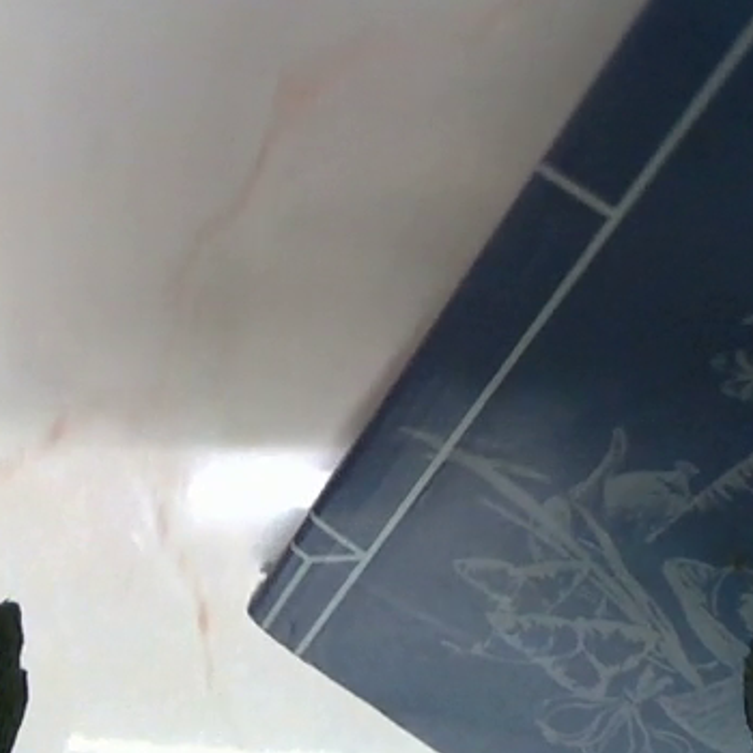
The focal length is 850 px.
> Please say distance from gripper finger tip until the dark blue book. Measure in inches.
1.9 inches.
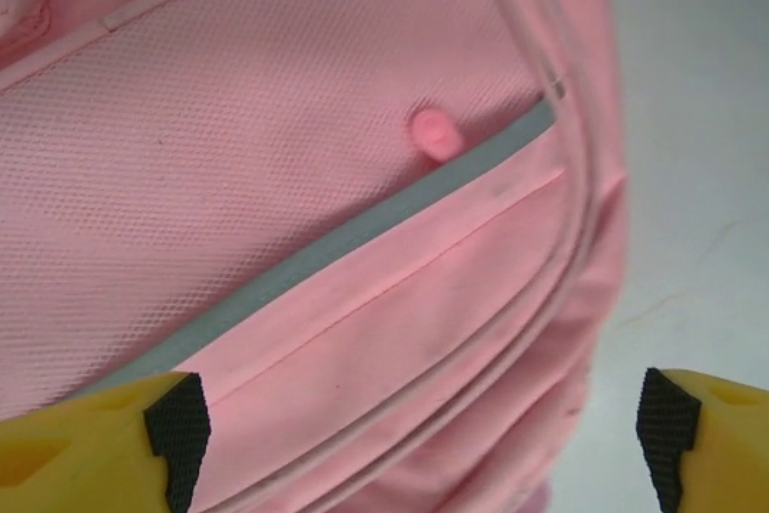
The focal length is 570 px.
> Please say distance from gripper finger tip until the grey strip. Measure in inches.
3.6 inches.
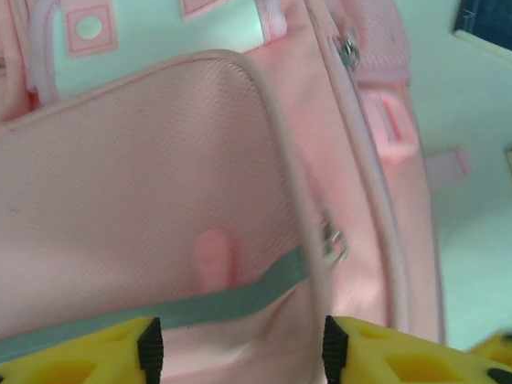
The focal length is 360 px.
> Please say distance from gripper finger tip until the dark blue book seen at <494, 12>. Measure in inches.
14.5 inches.
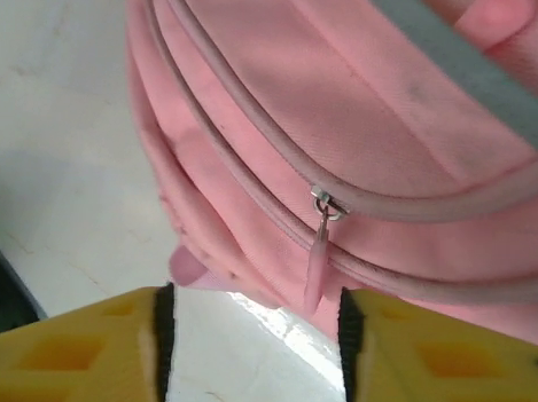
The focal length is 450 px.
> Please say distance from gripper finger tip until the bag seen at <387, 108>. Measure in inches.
2.8 inches.
